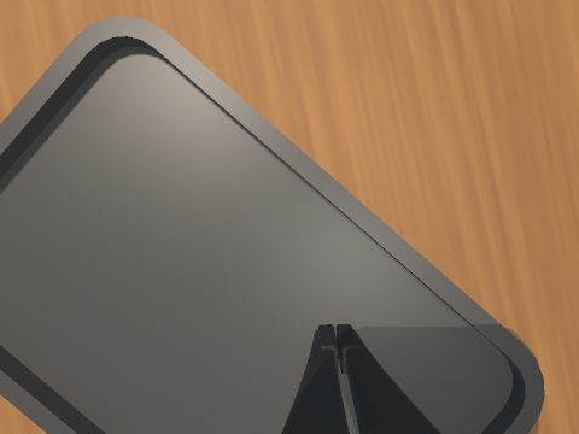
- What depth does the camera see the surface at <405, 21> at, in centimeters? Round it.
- Roughly 14 centimeters.
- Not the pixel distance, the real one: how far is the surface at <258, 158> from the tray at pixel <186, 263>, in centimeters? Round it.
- Roughly 5 centimeters.
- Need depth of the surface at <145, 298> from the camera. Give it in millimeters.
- Roughly 142 millimeters.
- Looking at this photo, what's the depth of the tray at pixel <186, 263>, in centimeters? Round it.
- Roughly 14 centimeters.
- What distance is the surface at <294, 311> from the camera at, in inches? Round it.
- Roughly 5 inches.
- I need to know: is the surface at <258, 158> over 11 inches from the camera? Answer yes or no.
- No.
